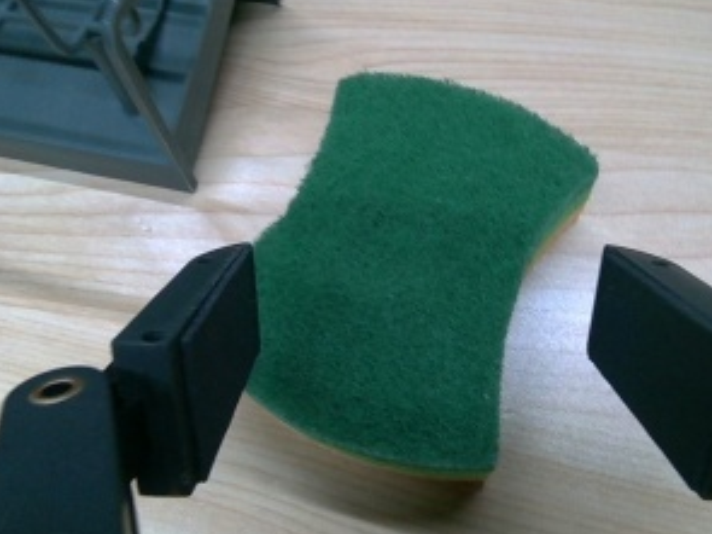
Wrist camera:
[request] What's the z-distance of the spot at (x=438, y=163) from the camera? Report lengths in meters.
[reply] About 0.13 meters
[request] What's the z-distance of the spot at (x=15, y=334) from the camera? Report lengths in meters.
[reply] About 0.16 meters
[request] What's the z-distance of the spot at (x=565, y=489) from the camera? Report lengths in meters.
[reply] About 0.12 meters
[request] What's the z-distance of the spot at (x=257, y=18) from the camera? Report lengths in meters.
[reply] About 0.21 meters
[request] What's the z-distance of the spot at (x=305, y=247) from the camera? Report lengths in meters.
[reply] About 0.13 meters
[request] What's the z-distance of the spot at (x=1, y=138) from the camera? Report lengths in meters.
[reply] About 0.17 meters
